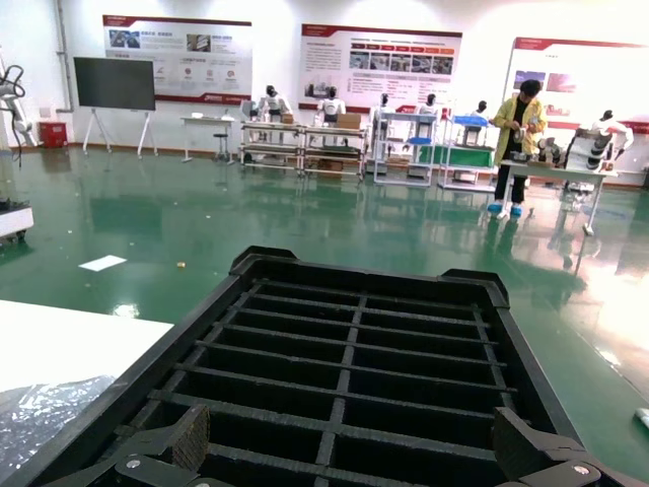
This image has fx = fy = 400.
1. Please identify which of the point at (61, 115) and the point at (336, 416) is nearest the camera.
The point at (336, 416)
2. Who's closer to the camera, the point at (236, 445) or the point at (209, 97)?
The point at (236, 445)
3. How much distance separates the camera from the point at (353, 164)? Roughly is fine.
Approximately 6.1 meters
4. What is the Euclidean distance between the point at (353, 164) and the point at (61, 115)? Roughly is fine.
Approximately 4.8 meters
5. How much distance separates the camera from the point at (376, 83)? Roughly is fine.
Approximately 6.1 meters
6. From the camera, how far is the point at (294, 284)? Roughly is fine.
Approximately 0.5 meters
